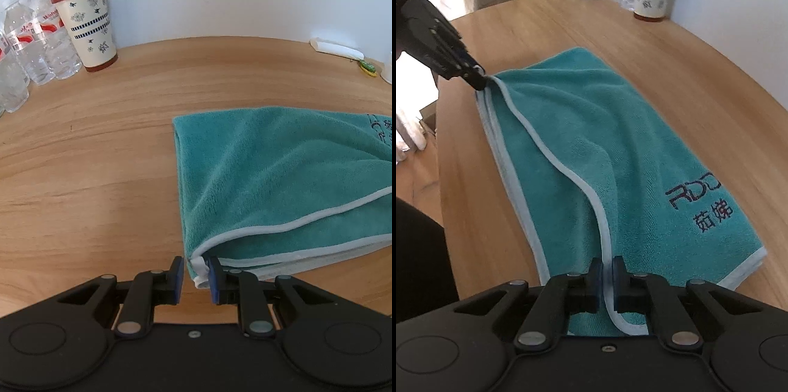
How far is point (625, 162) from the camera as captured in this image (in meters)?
0.233

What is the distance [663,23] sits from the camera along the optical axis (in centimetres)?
44.4

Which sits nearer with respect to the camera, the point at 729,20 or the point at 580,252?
the point at 580,252

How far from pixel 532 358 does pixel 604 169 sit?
0.184 m

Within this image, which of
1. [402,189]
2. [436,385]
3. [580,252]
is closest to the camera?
[436,385]

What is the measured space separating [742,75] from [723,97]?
0.330ft

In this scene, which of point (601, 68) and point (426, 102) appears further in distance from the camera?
point (426, 102)

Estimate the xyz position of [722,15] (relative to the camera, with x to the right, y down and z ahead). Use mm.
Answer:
(230, -331, 339)

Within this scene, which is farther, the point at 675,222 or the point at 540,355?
the point at 675,222

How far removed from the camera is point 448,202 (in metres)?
0.220

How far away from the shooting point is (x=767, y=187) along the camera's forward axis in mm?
247

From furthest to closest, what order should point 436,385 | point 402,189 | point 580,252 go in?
1. point 402,189
2. point 580,252
3. point 436,385

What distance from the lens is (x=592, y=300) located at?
8.9cm

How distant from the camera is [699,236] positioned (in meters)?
0.197

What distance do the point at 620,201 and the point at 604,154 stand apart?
46 millimetres

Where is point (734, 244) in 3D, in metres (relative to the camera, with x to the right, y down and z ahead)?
(0.118, 0.040, 0.190)

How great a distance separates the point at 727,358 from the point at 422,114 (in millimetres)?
1412

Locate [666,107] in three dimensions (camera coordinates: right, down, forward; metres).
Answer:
(0.093, -0.111, 0.300)

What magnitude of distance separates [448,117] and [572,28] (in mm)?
286

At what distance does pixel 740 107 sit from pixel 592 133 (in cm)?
23.2

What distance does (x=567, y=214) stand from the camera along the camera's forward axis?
20.5 cm

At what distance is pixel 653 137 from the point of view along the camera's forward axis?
0.806 ft

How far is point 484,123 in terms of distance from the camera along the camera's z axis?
261 millimetres
